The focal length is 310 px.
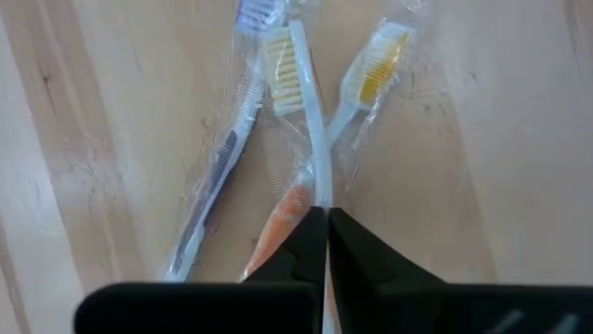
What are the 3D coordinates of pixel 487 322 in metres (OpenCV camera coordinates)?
(0.022, 0.018, 0.035)

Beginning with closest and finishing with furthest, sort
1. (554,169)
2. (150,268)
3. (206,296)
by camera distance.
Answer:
(206,296) → (554,169) → (150,268)

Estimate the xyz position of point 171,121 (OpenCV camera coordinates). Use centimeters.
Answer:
(-5.2, -1.9, 12.8)

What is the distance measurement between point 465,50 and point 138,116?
129mm

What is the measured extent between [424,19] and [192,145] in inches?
3.91

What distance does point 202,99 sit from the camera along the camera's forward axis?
0.124 m

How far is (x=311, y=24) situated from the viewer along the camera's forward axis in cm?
11.3

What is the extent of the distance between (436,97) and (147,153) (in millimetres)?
117

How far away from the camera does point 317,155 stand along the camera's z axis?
11.7 centimetres

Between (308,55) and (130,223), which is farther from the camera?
(130,223)

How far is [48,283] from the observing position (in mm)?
147

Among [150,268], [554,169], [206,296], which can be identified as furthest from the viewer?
[150,268]

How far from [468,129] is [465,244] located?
0.041 metres

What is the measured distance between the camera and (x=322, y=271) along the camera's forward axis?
6.4 centimetres

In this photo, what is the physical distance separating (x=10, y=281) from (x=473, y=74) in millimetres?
226

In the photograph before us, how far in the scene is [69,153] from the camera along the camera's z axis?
0.456 feet

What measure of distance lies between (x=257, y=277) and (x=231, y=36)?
9.6 cm

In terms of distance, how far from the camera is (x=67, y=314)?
0.147 metres

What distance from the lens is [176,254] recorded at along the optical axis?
0.132 m

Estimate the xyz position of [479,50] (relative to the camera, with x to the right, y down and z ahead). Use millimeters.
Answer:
(62, -39, 103)

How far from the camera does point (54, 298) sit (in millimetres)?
147

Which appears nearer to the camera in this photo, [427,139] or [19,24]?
[427,139]

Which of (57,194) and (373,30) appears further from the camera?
(57,194)
